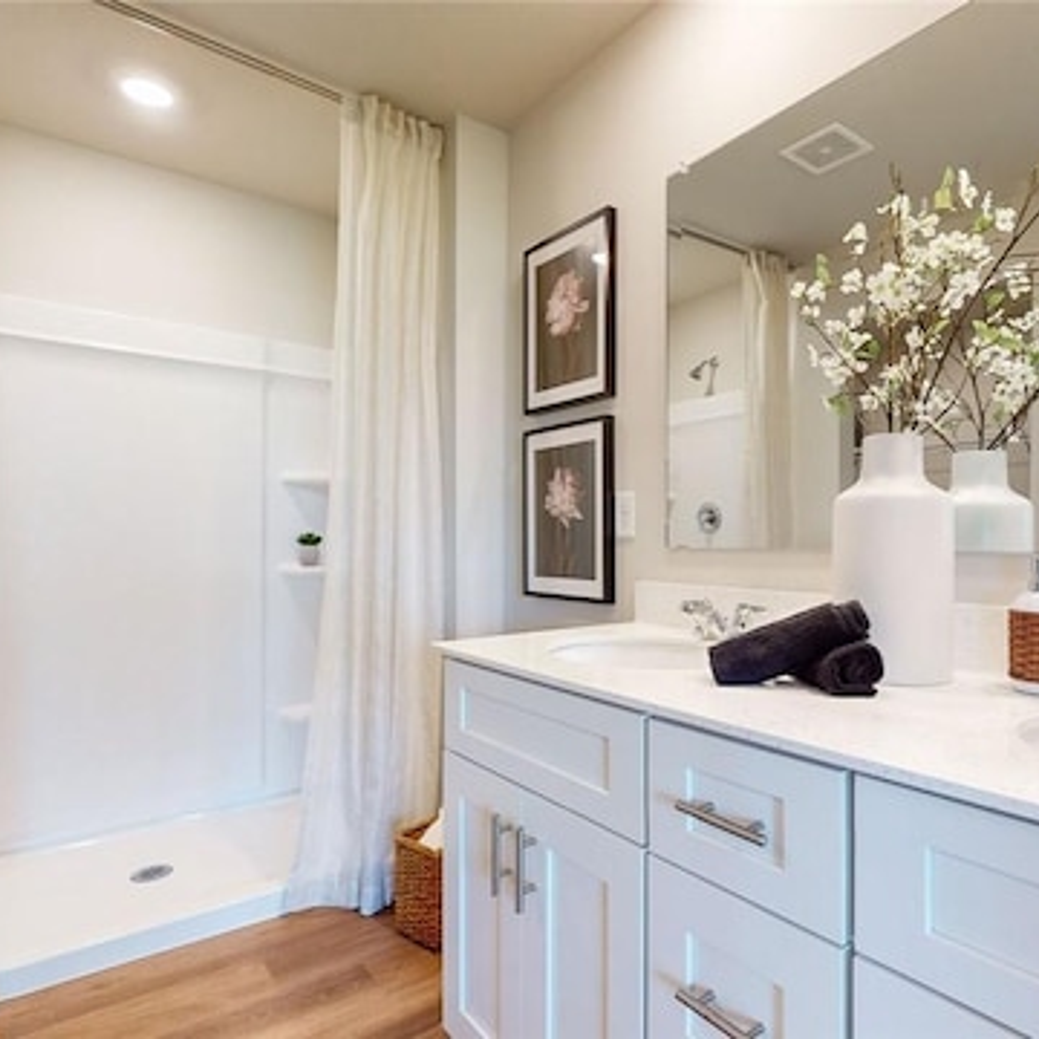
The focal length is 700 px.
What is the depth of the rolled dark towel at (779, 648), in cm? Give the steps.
Edge pixels: (712, 674), (868, 618)
True size ≈ 23.4 cm
Apparent size = √((868 - 712)² + (674 - 618)²) = 166 px
Distance from the camera = focal length × true size / apparent size = 700 × 23.4 / 166 = 98.7 cm
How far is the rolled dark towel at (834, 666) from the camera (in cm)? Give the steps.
Edge pixels: (794, 675), (883, 675)
True size ≈ 12.1 cm
Apparent size = 883 - 794 = 89 px
Distance from the camera = focal length × true size / apparent size = 700 × 12.1 / 89 = 95.2 cm
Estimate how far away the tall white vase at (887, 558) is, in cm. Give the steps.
Edge pixels: (893, 432), (893, 684)
True size ≈ 36.5 cm
Apparent size = 684 - 432 = 252 px
Distance from the camera = focal length × true size / apparent size = 700 × 36.5 / 252 = 101.4 cm
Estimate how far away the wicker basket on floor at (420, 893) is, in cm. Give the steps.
Edge pixels: (434, 818), (434, 952)
True size ≈ 34.7 cm
Apparent size = 952 - 818 = 134 px
Distance from the camera = focal length × true size / apparent size = 700 × 34.7 / 134 = 181.3 cm
